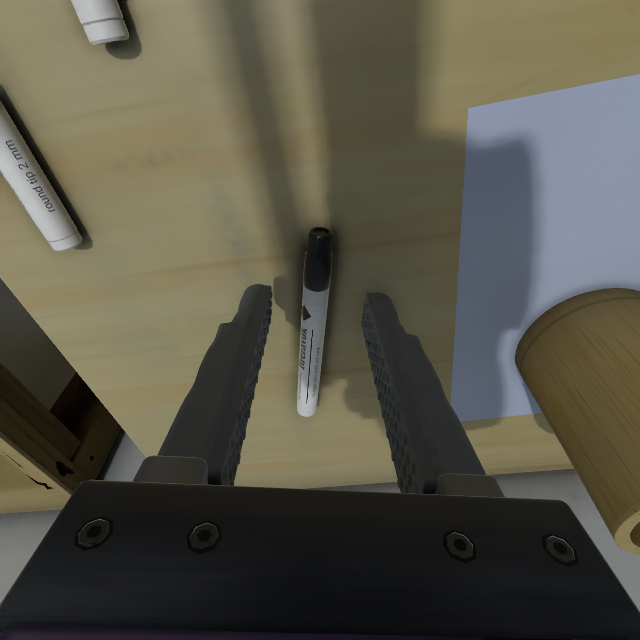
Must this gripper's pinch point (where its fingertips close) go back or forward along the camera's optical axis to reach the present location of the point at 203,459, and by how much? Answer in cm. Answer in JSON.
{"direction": "back", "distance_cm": 9.2}

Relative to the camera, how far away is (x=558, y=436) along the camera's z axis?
0.631 ft

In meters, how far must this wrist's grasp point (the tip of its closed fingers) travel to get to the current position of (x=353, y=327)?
0.06

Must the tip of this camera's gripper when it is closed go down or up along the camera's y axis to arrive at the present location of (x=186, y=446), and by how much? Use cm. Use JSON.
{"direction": "down", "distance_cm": 3.4}

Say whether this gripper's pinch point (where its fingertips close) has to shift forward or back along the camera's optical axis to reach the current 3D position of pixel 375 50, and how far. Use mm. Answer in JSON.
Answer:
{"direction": "back", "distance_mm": 32}

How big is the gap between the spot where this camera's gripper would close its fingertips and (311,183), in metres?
0.06

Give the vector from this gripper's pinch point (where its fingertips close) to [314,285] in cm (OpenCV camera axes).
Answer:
(-0.2, -1.1, 1.6)

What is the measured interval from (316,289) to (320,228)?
30 millimetres

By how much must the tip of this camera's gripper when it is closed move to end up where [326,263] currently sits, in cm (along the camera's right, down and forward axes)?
(0.4, -2.0, 1.0)

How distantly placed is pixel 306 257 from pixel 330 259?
12 mm

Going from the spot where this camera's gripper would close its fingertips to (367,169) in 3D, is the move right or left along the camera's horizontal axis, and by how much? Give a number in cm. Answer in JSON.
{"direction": "right", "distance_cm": 2.2}

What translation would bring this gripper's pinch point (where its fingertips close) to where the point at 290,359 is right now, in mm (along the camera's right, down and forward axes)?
(-18, 32, 67)

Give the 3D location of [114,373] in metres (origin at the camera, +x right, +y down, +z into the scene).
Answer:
(-0.135, 0.035, 0.244)

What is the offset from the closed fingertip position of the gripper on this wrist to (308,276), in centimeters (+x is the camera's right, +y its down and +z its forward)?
(-0.5, -1.5, 1.4)

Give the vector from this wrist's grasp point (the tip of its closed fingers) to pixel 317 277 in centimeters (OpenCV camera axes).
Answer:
(0.0, -1.4, 1.3)

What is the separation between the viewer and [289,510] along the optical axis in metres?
0.06

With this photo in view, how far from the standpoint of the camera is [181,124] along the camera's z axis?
15.1 centimetres

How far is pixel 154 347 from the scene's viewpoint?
0.23m

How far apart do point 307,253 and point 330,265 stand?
1.3 cm

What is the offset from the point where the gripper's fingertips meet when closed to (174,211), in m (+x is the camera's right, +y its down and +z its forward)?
(-0.067, -0.044, 0.006)
